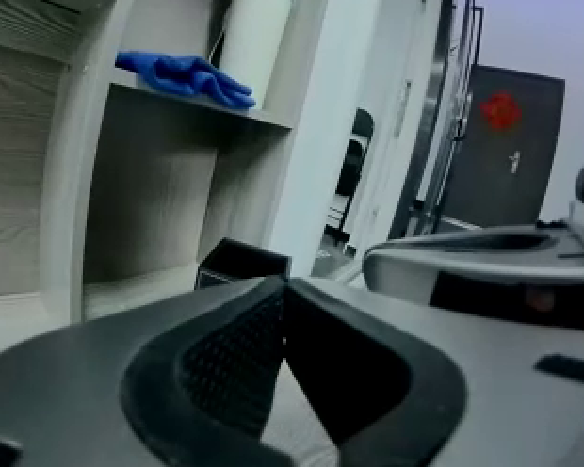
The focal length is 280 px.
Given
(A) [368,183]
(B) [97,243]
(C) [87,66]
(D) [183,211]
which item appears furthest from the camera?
(A) [368,183]

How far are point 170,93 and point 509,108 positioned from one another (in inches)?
174.48

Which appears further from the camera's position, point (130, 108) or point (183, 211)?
point (183, 211)

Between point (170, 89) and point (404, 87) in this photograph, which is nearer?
point (170, 89)

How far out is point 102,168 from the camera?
0.972 feet

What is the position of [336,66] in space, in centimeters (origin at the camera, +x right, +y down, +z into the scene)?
(11.7, -40.6, 61.5)

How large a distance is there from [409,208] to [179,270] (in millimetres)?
1798

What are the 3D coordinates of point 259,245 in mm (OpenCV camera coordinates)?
(-47, 18, 417)

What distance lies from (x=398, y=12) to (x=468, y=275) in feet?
6.564

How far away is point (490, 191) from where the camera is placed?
3.461m

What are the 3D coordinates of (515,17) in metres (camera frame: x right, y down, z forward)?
(2.880, -2.393, 2.314)

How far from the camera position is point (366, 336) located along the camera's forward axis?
0.243 ft

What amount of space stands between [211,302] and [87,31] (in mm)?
238

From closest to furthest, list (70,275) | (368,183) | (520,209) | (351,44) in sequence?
(70,275), (351,44), (368,183), (520,209)

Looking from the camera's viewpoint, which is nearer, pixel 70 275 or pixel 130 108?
pixel 70 275

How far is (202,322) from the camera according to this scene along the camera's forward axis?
0.257 feet

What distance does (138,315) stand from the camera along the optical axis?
7.8cm

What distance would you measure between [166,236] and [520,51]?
4494 mm

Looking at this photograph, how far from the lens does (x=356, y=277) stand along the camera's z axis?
5.369ft

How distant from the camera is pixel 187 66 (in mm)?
184

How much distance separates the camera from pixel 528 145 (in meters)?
3.059

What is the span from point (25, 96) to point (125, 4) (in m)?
0.163

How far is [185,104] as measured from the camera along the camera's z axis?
34.6cm
